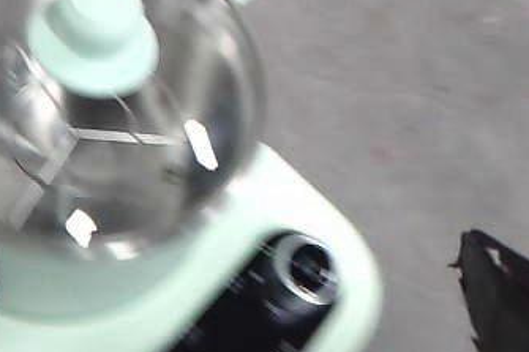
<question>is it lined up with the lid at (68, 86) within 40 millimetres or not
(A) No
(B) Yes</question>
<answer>A</answer>
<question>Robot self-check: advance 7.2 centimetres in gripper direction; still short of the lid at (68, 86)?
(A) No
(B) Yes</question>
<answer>B</answer>
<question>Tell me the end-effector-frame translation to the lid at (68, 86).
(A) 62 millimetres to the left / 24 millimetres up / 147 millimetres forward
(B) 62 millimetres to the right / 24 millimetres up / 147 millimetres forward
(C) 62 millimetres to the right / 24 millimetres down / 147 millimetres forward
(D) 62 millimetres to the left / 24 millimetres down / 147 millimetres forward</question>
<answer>D</answer>
